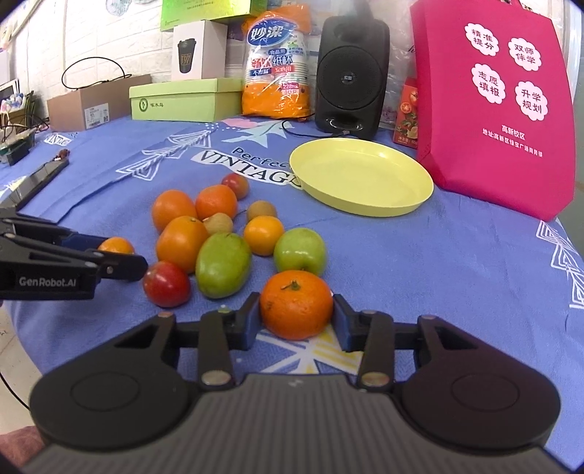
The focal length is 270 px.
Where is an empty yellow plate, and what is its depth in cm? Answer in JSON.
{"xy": [365, 182], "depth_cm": 33.2}
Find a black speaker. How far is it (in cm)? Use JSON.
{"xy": [350, 73], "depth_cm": 40.8}
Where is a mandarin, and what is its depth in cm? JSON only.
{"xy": [296, 304], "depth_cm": 12.2}
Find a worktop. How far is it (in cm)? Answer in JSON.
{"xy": [456, 233], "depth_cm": 26.1}
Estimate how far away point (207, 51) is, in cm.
49.2
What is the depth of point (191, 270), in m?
0.18
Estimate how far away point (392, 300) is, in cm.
18.2
